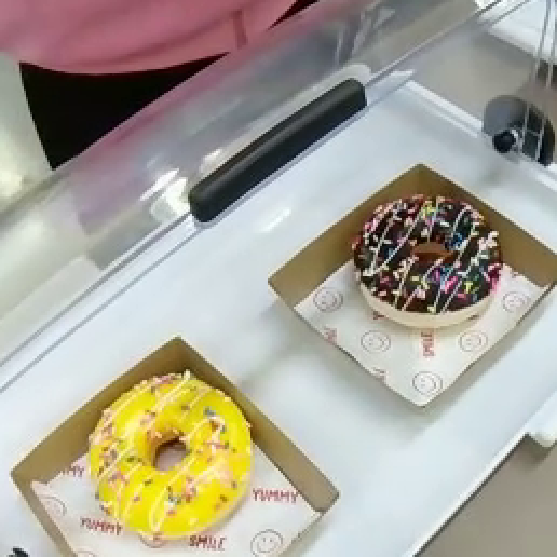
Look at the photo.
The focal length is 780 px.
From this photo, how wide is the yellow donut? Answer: 9.2cm.
